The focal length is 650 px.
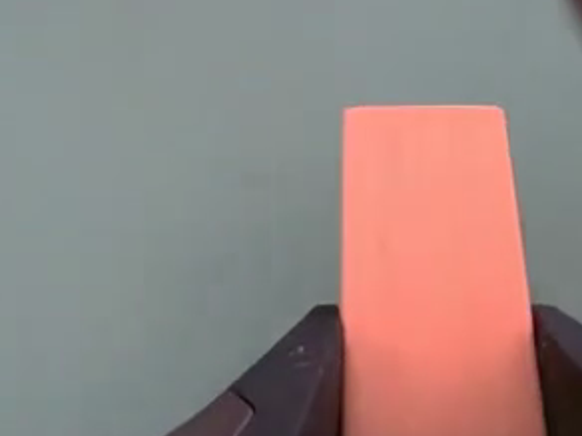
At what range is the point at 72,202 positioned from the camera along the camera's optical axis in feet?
0.48

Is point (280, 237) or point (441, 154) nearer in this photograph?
point (441, 154)

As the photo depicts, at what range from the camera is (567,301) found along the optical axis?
14.2cm

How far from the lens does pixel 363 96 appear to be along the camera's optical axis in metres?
0.17

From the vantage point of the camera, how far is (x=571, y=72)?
17.8 cm

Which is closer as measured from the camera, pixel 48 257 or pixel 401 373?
pixel 401 373

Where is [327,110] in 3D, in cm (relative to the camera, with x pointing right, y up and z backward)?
(1.0, 2.7, -16.5)

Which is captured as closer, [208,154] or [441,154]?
[441,154]

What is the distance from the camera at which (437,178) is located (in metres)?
0.11

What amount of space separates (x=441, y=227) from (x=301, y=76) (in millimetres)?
80

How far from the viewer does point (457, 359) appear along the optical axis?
9.1 centimetres

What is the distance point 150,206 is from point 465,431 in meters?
0.09

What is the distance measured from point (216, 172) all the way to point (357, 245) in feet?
0.20

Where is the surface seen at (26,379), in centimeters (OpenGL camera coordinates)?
(-4.9, -3.1, -12.8)

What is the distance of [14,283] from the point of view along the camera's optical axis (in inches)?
5.40

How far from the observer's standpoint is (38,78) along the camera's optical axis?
16.3 centimetres

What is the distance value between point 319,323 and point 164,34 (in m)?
0.10

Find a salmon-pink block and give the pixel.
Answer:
[439,269]
